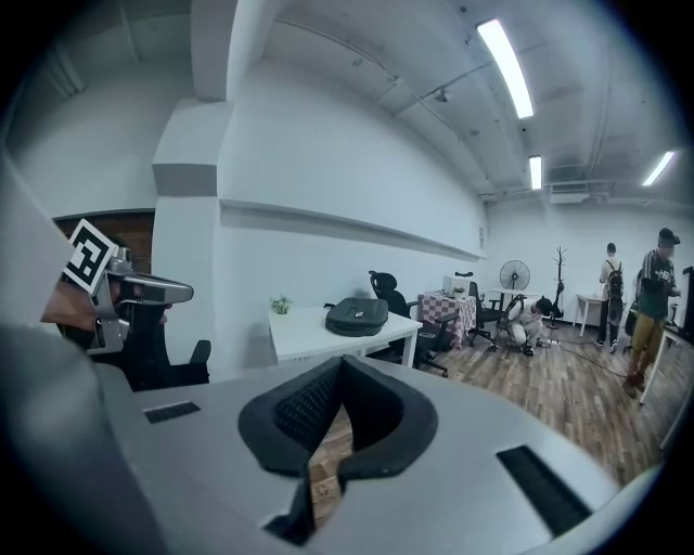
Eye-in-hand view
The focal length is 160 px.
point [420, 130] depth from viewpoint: 1.81 m
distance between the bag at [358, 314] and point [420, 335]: 0.91 m
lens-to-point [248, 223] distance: 1.06 m
